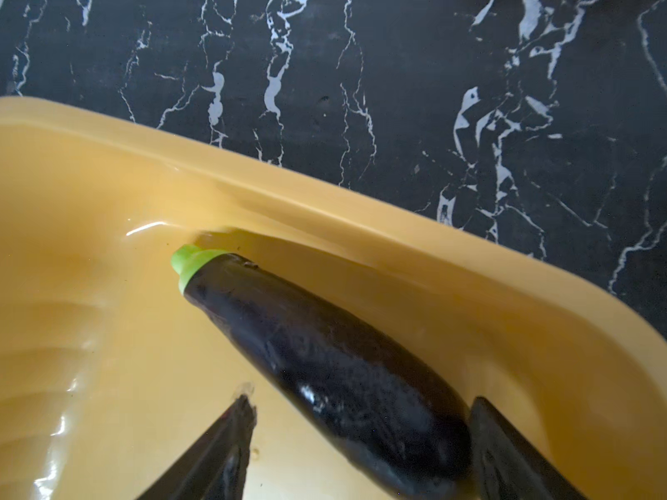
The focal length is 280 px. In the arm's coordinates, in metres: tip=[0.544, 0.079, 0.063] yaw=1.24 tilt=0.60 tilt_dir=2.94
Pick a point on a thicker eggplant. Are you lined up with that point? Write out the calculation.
Thicker eggplant: pixel (379, 403)
Going straight down, the gripper lands at: (363, 413)
Offset right in the picture: about 0.007 m
Offset up in the picture: about 0.008 m
Picture right, in the arm's axes = (cos(yaw), sin(yaw)) = (cos(1.24), sin(1.24)) = (0.325, 0.946)
Picture up, in the arm's axes = (-sin(yaw), cos(yaw)) = (-0.946, 0.325)
Move = offset right * picture right + offset up * picture up = 0.007 * (0.325, 0.946) + 0.008 * (-0.946, 0.325) = (-0.005, 0.009) m
Goal = tip + move = (0.544, 0.079) + (-0.005, 0.009) = (0.539, 0.088) m
Distance to move = sqrt((-0.005)^2 + 0.009^2) = 0.010 m
Lined up (within 0.02 m)? 0.010 < 0.02, so yes
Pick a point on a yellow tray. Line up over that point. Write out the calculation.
Yellow tray: pixel (107, 372)
Going straight down, the gripper lands at: (363, 413)
Offset right in the picture: about -0.135 m
Offset up in the picture: about -0.001 m
Picture right, in the arm's axes = (cos(yaw), sin(yaw)) = (cos(1.24), sin(1.24)) = (0.325, 0.946)
Picture up, in the arm's axes = (-sin(yaw), cos(yaw)) = (-0.946, 0.325)
Move = offset right * picture right + offset up * picture up = -0.135 * (0.325, 0.946) + (-0.001) * (-0.946, 0.325) = (-0.043, -0.128) m
Goal = tip + move = (0.544, 0.079) + (-0.043, -0.128) = (0.501, -0.049) m
Distance to move = sqrt((-0.043)^2 + (-0.128)^2) = 0.135 m
Lined up already (within 0.02 m)? 0.135 >= 0.02, so no
